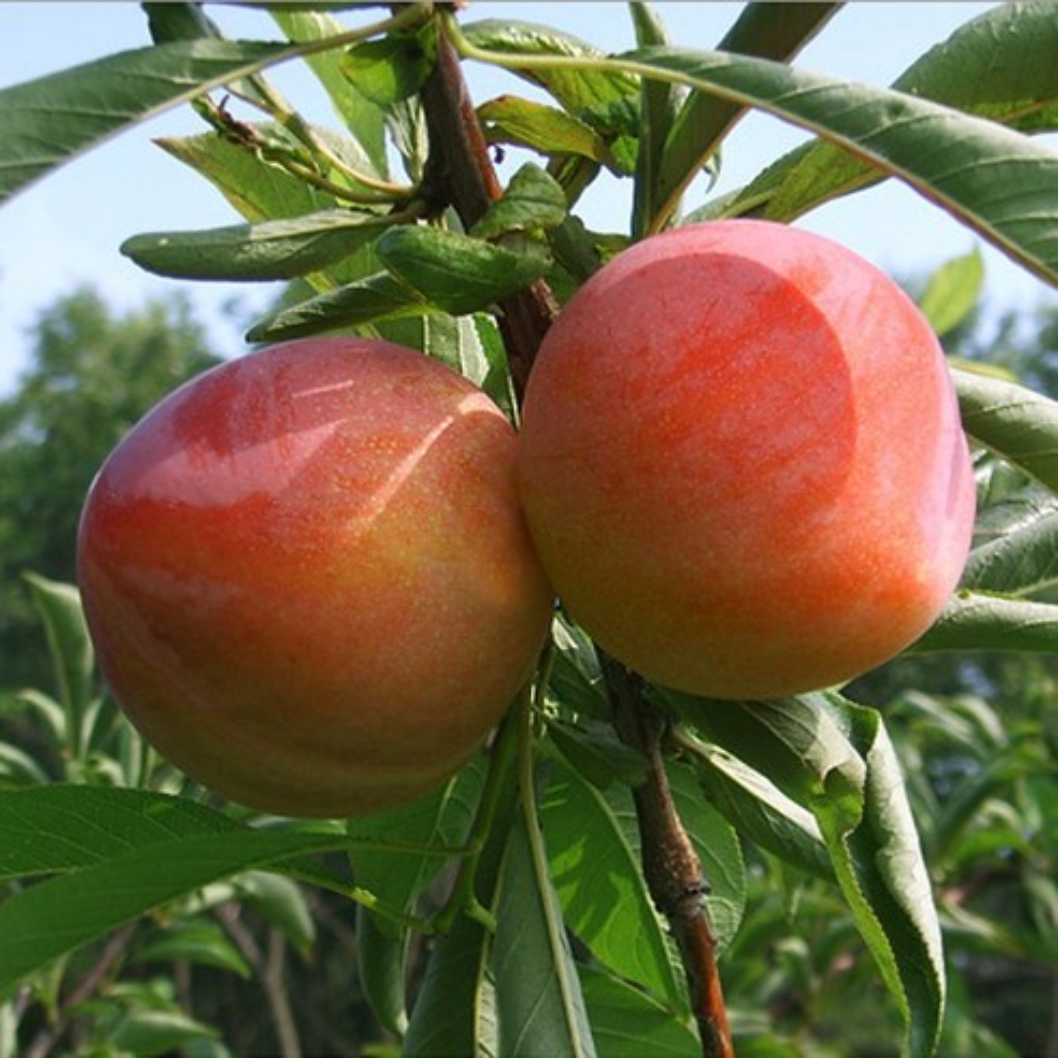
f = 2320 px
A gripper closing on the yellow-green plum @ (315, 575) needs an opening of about 5.3 cm.
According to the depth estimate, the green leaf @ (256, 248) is 27.8 cm from the camera.
